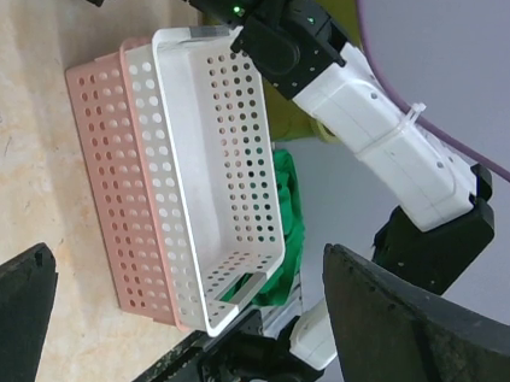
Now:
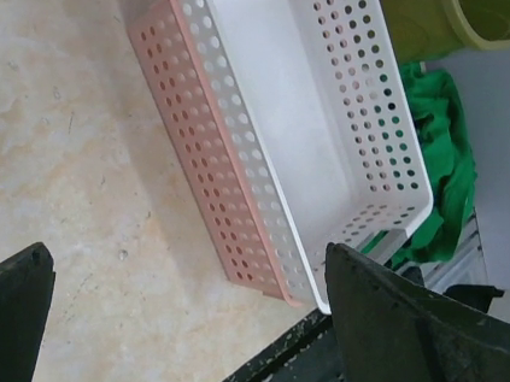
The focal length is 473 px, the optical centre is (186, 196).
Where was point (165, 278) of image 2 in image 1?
[68, 302]
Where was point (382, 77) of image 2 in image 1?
[258, 150]
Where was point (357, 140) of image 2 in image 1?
[231, 197]
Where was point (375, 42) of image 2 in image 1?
[256, 122]
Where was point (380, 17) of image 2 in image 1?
[262, 103]
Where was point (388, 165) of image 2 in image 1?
[254, 220]
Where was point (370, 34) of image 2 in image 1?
[253, 115]
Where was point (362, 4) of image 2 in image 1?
[250, 90]
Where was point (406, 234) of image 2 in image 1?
[266, 277]
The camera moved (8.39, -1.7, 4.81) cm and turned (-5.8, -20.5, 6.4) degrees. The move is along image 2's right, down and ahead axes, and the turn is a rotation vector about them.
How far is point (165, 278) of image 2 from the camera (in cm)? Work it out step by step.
In image 1: (68, 302)
Lens distortion: small
With the camera's turn undone = (68, 302) rotated by (5.8, 20.5, -6.4) degrees = (250, 253)
Parallax in x = 250 - 165 = 85 px
Pixels from centre = 250 - 186 = 64 px
Depth = (focal length * move right - pixels from centre * move ahead) / parallax = (473 * 8.39 - 64 * 4.81) / 85 = (3968.47 - 307.84) / 85 = 3660.63 / 85 = 43.1 cm
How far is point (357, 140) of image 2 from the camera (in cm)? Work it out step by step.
In image 1: (231, 197)
Lens distortion: small
With the camera's turn undone = (231, 197) rotated by (5.8, 20.5, -6.4) degrees = (414, 130)
Parallax in x = 414 - 357 = 57 px
Pixels from centre = 414 - 186 = 228 px
Depth = (focal length * move right - pixels from centre * move ahead) / parallax = (473 * 8.39 - 228 * 4.81) / 57 = (3968.47 - 1096.68) / 57 = 2871.79 / 57 = 50.4 cm
